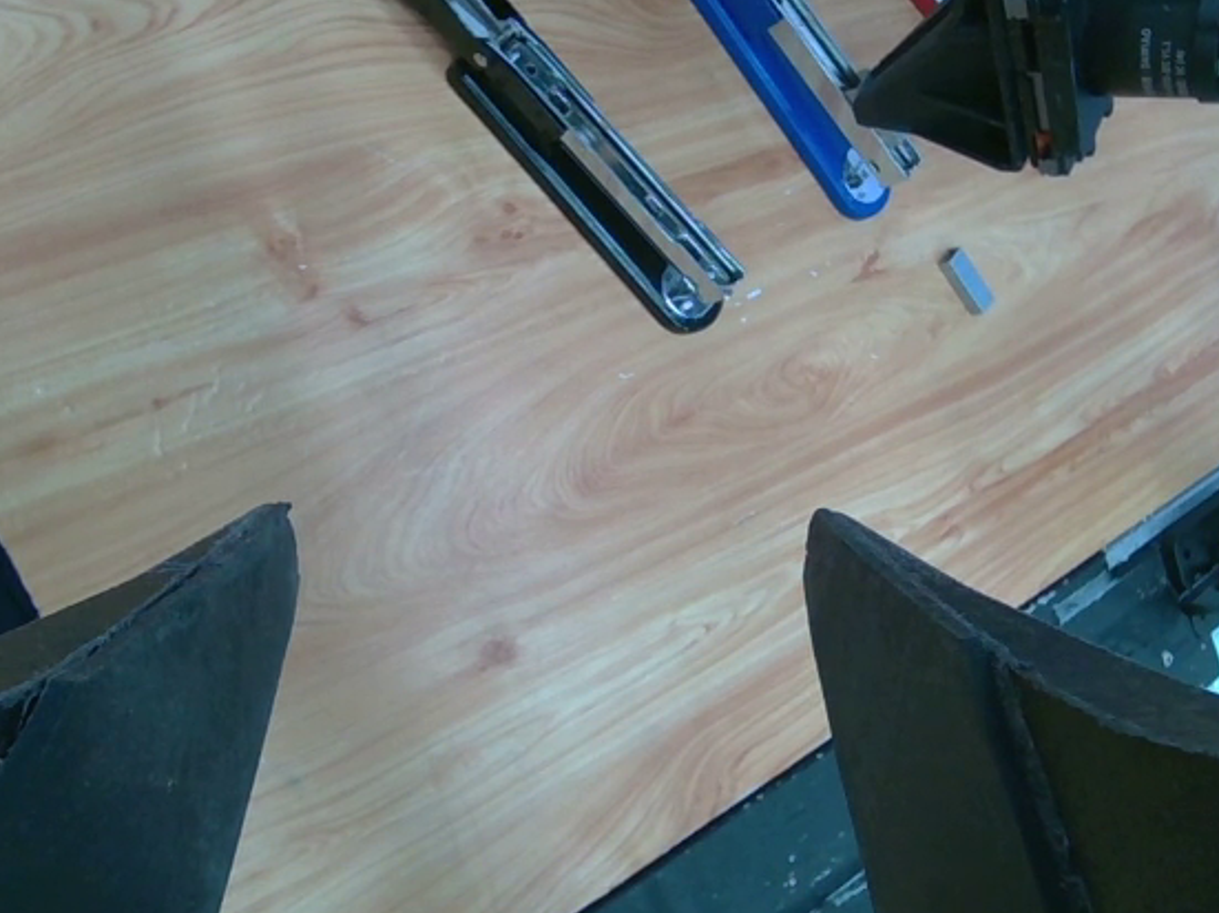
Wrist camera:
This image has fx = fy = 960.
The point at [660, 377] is 0 mm above the table.
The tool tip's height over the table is 216 mm.
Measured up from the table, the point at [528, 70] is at 28 mm.
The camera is 351 mm above the table.
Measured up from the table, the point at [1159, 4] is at 176 mm.
